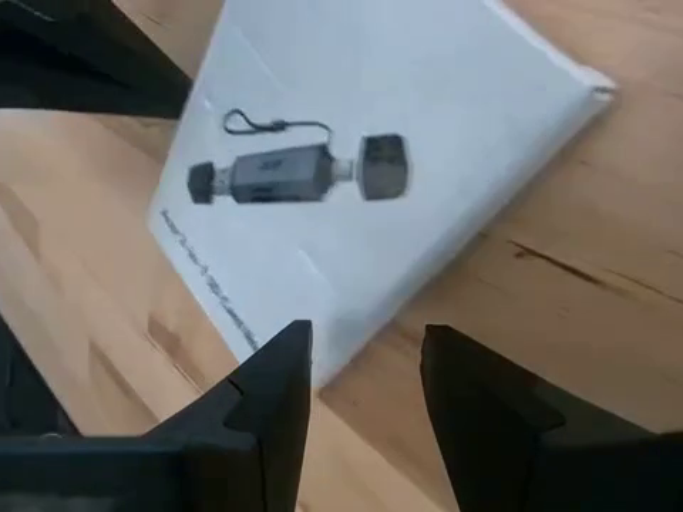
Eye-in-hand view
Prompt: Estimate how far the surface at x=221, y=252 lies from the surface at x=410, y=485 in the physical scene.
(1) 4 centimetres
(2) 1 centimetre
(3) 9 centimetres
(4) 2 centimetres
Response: 3

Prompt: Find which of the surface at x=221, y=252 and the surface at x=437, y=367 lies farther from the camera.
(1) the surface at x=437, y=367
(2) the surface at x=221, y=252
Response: 2

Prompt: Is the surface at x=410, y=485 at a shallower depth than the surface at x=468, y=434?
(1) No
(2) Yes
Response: 1

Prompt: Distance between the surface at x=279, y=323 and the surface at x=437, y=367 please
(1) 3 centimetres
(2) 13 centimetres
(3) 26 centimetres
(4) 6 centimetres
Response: 4

